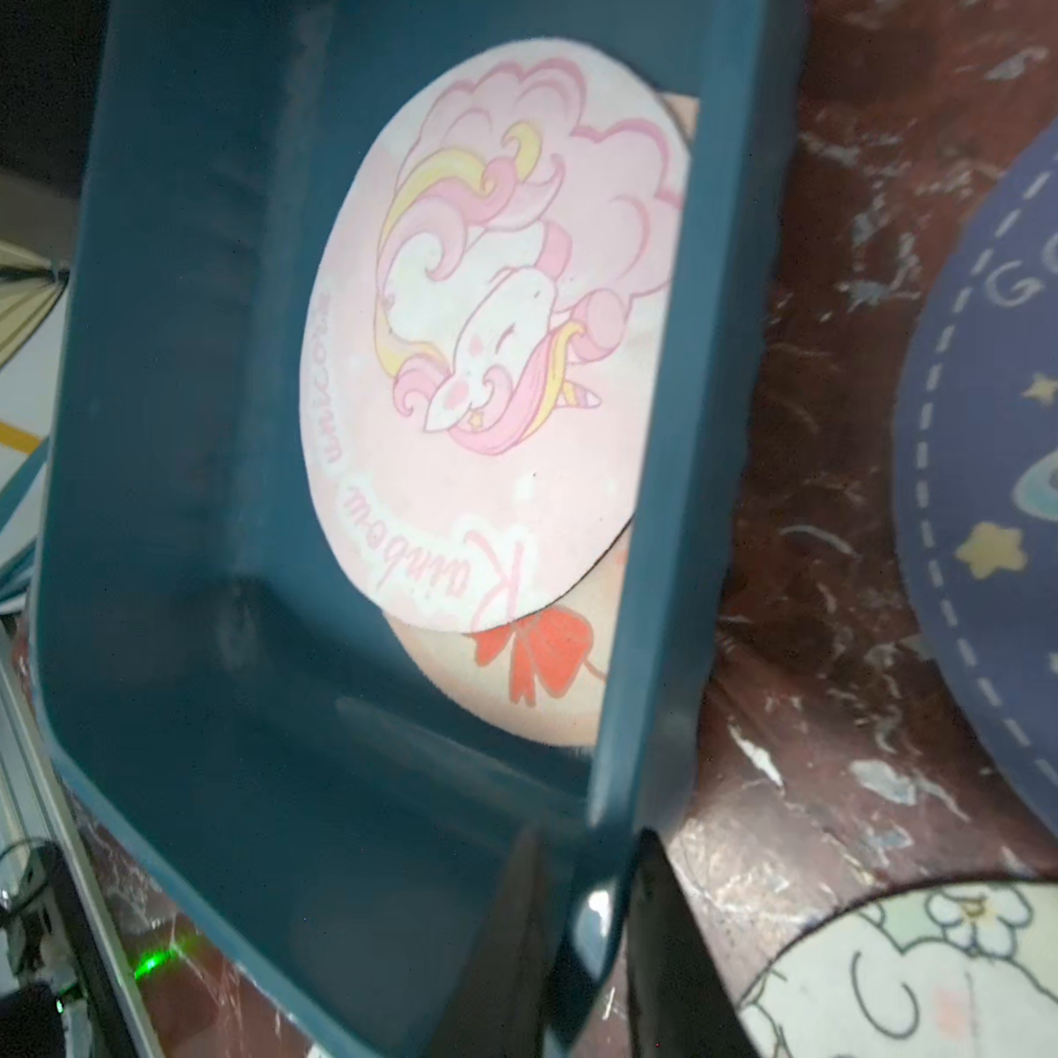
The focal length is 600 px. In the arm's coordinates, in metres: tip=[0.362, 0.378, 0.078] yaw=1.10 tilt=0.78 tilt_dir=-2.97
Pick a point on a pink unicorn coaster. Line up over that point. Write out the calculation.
Pink unicorn coaster: at (490, 292)
Where the gripper would land: (587, 859)
Offset right in the picture: about -0.065 m
Offset up in the picture: about 0.128 m
Picture right, in the arm's axes = (cos(yaw), sin(yaw)) = (cos(1.10), sin(1.10)) = (0.454, 0.891)
Picture up, in the arm's axes = (-sin(yaw), cos(yaw)) = (-0.891, 0.454)
Move = offset right * picture right + offset up * picture up = -0.065 * (0.454, 0.891) + 0.128 * (-0.891, 0.454) = (-0.144, 0.000) m
Target = tip + move = (0.362, 0.378) + (-0.144, 0.000) = (0.218, 0.378) m
Distance to move = sqrt((-0.144)^2 + 0.000^2) = 0.144 m
Lined up already (within 0.02 m)? 0.144 >= 0.02, so no
